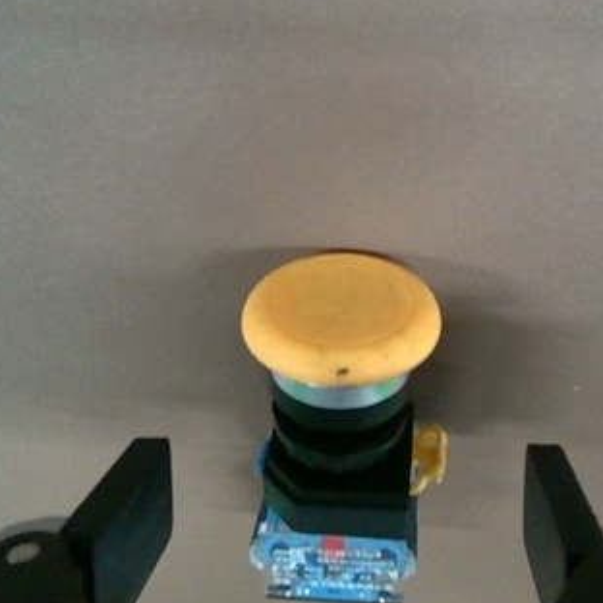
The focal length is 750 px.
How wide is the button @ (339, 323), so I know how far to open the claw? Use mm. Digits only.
38
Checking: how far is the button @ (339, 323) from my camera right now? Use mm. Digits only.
141
